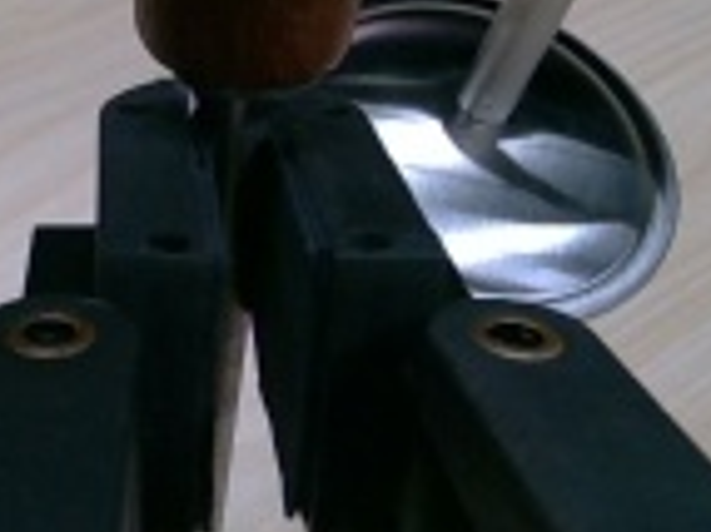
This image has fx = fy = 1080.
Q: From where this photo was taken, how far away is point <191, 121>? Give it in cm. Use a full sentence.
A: Looking through the camera, point <191, 121> is about 10.2 cm away.
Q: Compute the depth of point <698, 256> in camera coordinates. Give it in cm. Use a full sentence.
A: Point <698, 256> lies at roughly 38.7 cm from the camera.
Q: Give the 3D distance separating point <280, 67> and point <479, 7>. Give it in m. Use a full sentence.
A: The actual distance between point <280, 67> and point <479, 7> is close to 0.341 m.
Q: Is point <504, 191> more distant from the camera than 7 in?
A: yes
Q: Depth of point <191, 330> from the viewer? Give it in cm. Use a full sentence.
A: Point <191, 330> is at a depth of 8.3 cm.
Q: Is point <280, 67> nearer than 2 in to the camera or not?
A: no
